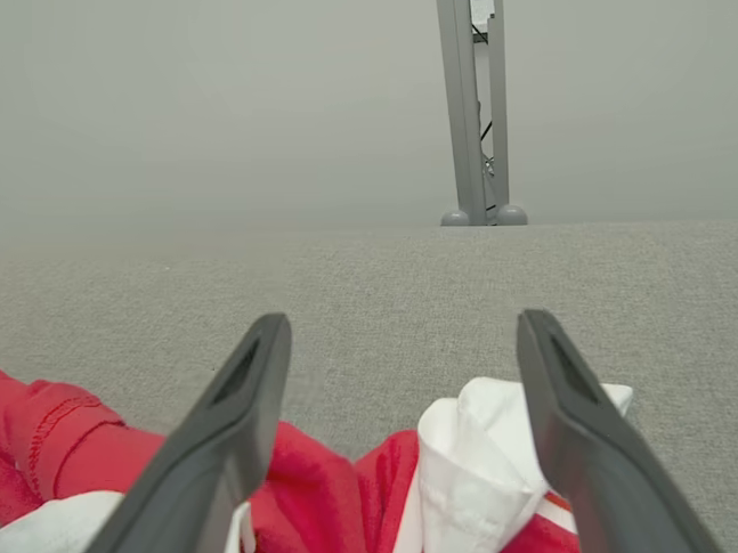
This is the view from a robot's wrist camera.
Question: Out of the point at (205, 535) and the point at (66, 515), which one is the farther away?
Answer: The point at (66, 515).

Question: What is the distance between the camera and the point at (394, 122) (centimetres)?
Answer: ~69.7cm.

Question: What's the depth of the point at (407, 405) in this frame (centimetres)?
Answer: ~27.1cm.

